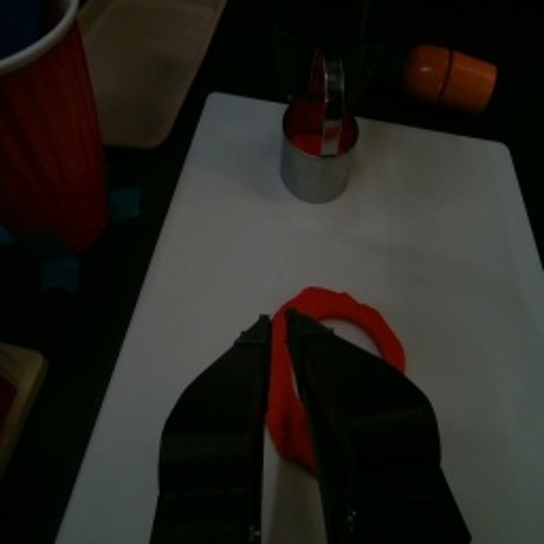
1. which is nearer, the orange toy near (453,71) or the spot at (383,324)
the spot at (383,324)
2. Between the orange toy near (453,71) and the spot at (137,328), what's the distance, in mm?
294 mm
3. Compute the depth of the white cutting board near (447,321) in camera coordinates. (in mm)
211 mm
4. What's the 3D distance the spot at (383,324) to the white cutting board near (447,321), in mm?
44 mm
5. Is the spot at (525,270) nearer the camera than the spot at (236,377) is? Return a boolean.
false
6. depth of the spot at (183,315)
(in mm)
206 mm
